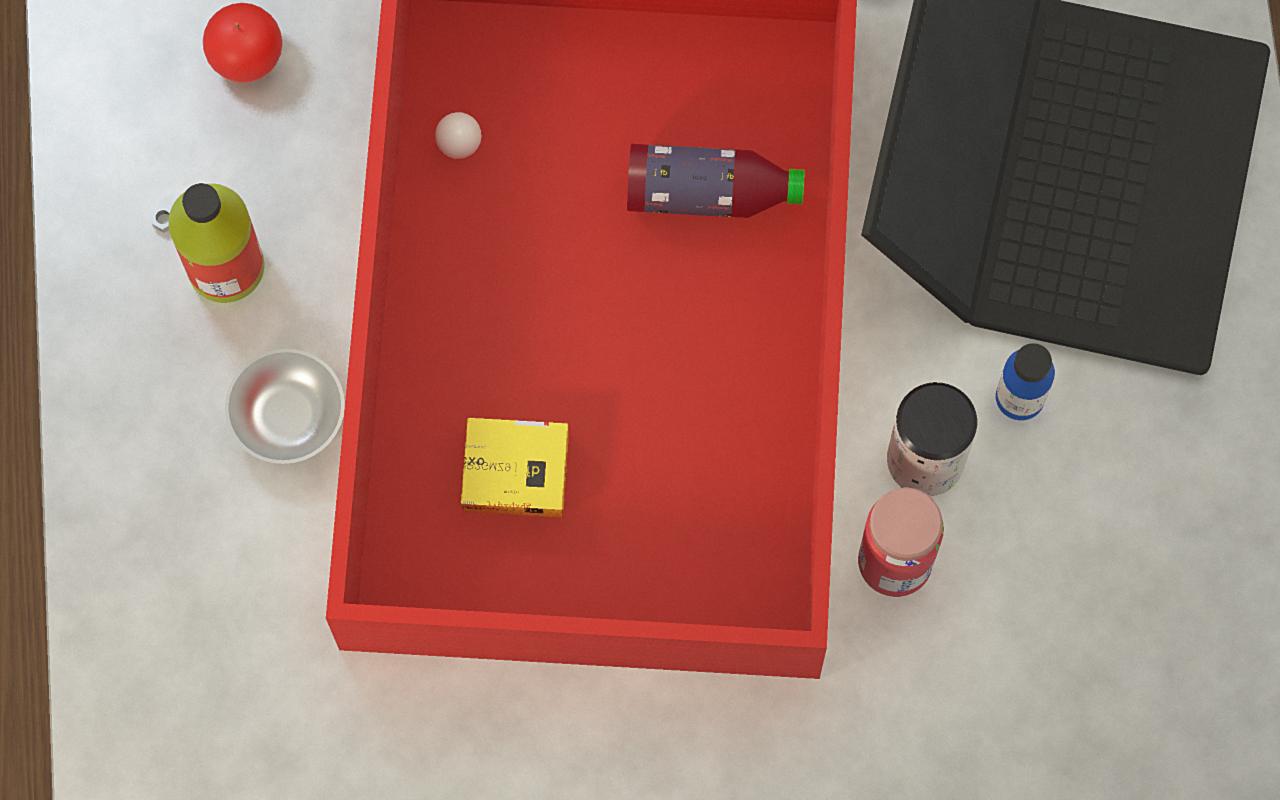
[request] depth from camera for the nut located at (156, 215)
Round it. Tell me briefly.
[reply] Estimated at 2.9 m.
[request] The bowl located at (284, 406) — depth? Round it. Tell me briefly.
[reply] About 2.8 m.
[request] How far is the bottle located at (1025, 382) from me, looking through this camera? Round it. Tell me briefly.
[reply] I'd estimate 2.7 m.
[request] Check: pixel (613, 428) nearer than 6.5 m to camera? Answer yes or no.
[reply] yes
